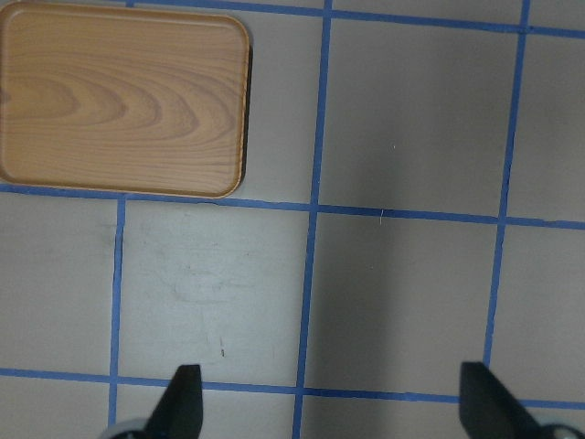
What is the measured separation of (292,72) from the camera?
52.6 centimetres

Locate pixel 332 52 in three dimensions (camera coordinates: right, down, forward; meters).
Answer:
(0.044, -0.206, 0.525)

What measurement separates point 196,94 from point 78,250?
247mm

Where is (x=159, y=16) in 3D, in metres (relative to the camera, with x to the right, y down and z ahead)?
(-0.168, -0.247, 0.516)

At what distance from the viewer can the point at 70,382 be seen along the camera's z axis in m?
0.548

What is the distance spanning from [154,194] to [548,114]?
0.508 meters

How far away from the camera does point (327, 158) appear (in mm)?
534

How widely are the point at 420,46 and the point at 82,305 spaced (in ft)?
1.766

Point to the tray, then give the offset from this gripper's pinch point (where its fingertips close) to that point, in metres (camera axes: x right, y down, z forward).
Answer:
(120,101), offset (-0.230, -0.203, 0.363)

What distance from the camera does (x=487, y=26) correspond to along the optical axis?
52.5 cm

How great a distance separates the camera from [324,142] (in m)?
0.532

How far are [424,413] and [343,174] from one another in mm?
334

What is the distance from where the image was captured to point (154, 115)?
52.5 centimetres

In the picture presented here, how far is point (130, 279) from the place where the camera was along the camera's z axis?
54.0 centimetres

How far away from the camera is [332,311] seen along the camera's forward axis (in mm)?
547
